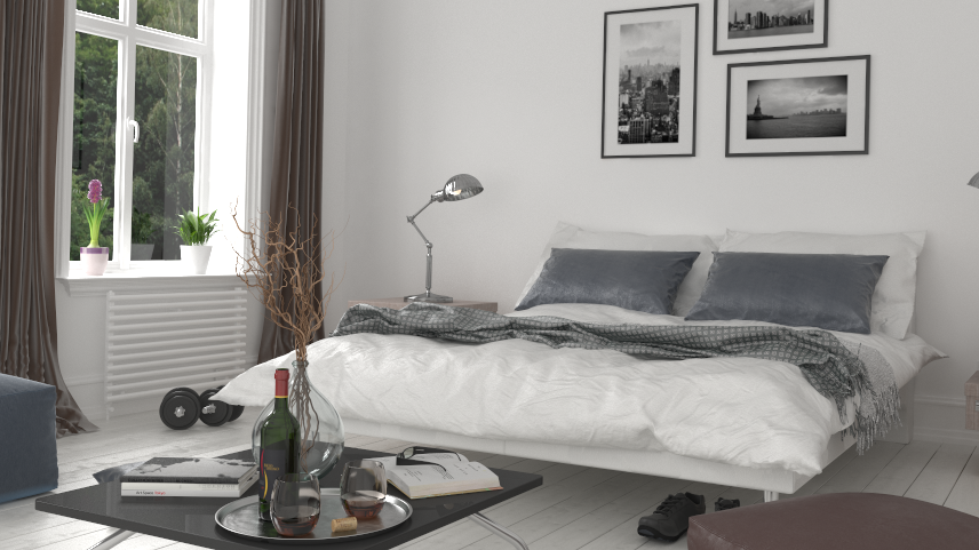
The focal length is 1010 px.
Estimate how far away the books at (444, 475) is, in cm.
244.5
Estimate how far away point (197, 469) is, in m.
2.321
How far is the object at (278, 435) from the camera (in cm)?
207.9
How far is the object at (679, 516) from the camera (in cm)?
306.5
